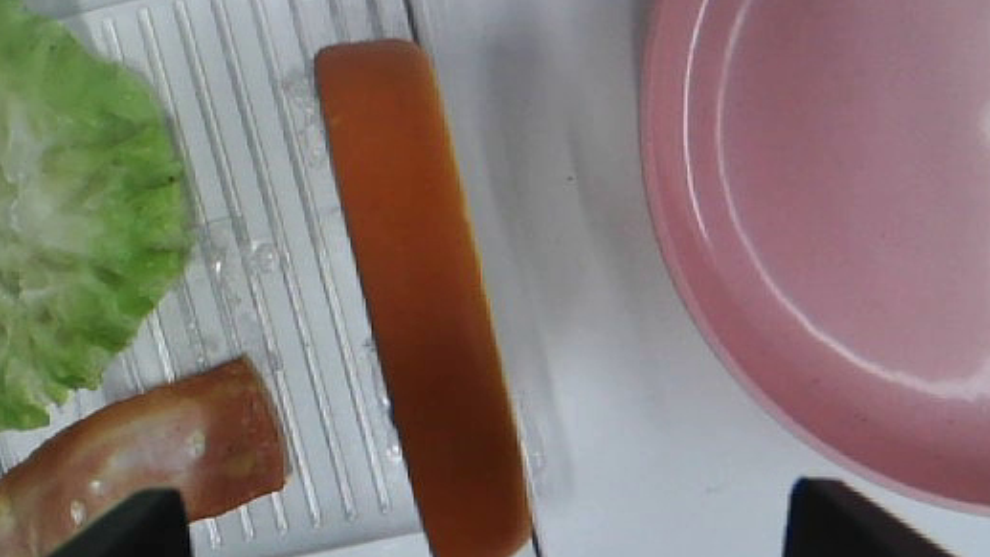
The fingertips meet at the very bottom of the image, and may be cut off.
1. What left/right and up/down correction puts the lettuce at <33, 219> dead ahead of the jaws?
Left by 12.2 cm, then up by 0.1 cm.
